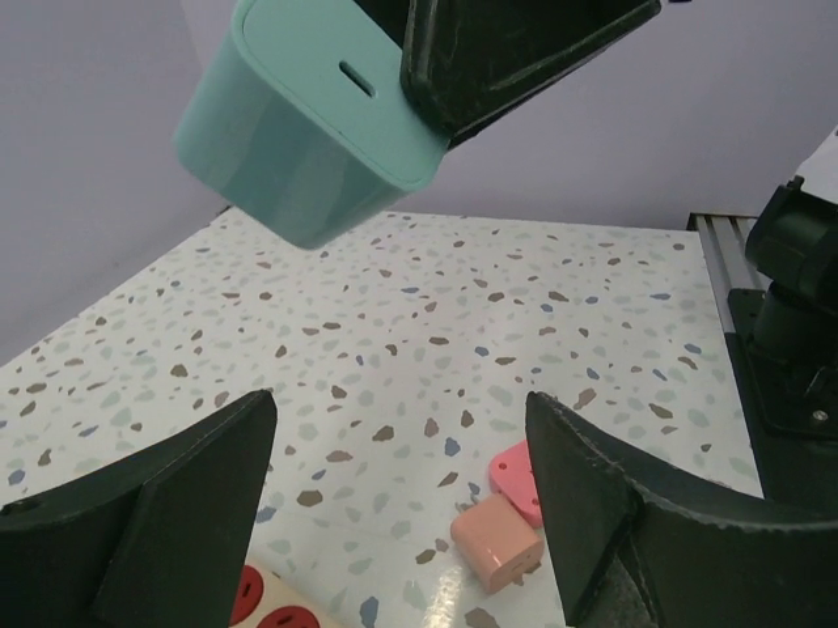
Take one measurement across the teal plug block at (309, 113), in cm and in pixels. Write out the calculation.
Actual size ≈ 4.0 cm
Edges: (219, 51), (418, 189)
Apparent size = sqrt((418 - 219)^2 + (189 - 51)^2) = 242 px
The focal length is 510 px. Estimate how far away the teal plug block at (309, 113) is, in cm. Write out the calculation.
Distance from the camera = focal length * actual size / apparent size = 510 * 4.0 / 242 = 8.4 cm
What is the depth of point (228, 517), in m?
0.111
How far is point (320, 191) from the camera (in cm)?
9.9
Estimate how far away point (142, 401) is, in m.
0.470
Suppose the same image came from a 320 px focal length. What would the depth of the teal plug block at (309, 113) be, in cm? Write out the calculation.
Distance from the camera = focal length * actual size / apparent size = 320 * 4.0 / 242 = 5.3 cm
